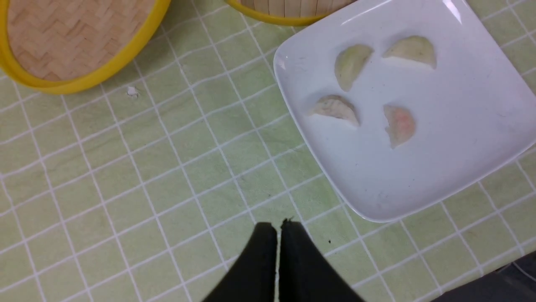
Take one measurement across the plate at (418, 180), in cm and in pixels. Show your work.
Actual size ~ 23.6 cm
Opposite edges: (311, 151), (496, 43)
Size in the image = sqrt((496 - 311)**2 + (151 - 43)**2) = 214 px
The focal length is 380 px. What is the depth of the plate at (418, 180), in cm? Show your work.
Distance from the camera = focal length * actual size / size in the image = 380 * 23.6 / 214 = 41.9 cm
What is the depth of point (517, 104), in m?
0.410
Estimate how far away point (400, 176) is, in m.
0.407
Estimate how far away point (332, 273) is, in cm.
8.4
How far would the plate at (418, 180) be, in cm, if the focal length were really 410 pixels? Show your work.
Distance from the camera = focal length * actual size / size in the image = 410 * 23.6 / 214 = 45.2 cm
